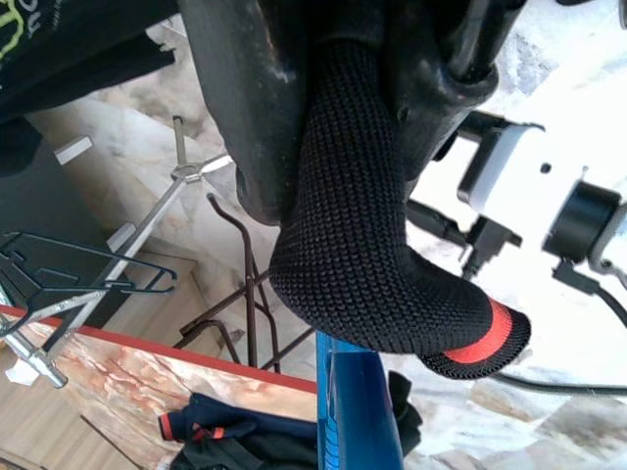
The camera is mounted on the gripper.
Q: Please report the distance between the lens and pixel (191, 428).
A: 0.705 meters
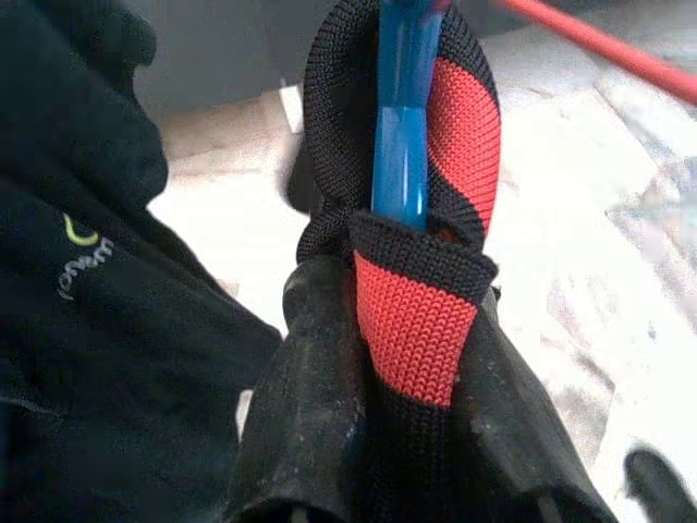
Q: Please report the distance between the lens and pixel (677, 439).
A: 0.652 meters
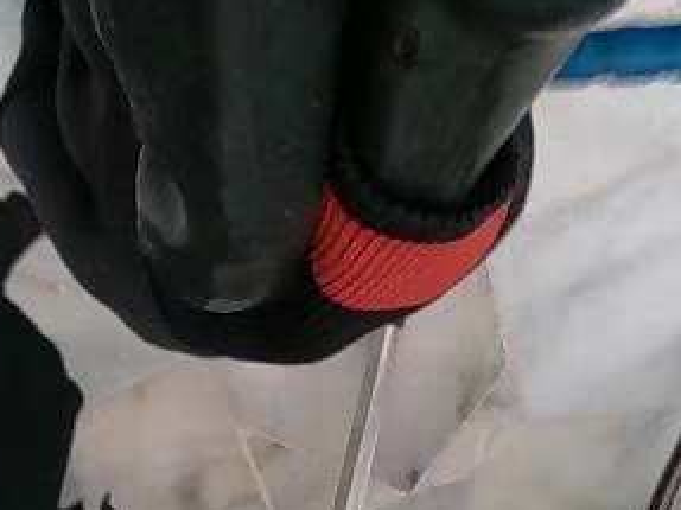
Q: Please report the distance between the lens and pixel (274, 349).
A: 0.100 meters
